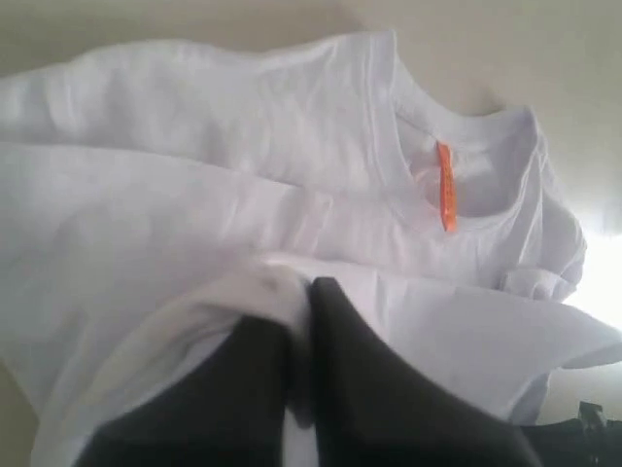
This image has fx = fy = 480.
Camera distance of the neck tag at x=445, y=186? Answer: around 280 millimetres
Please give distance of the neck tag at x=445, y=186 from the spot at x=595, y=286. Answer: around 390 millimetres
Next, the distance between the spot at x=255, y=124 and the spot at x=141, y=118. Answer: around 47 millimetres
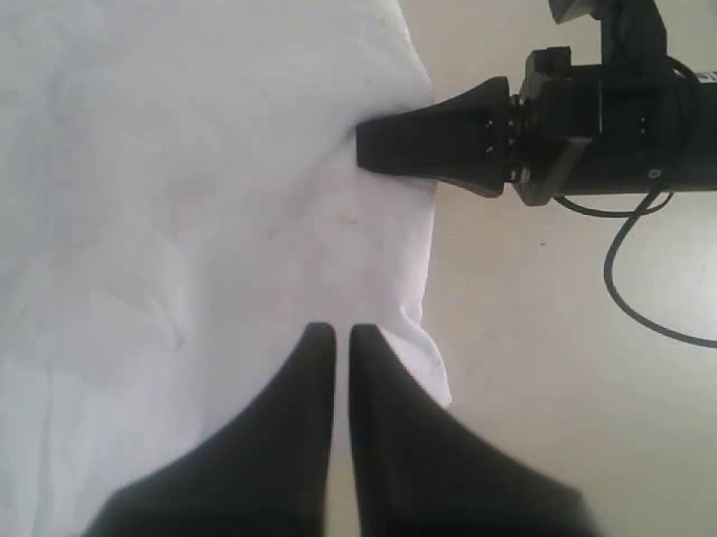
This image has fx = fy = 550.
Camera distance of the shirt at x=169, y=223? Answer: around 286 millimetres
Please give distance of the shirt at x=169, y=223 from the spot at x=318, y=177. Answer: around 86 millimetres
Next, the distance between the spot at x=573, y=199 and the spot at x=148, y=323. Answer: around 314 millimetres
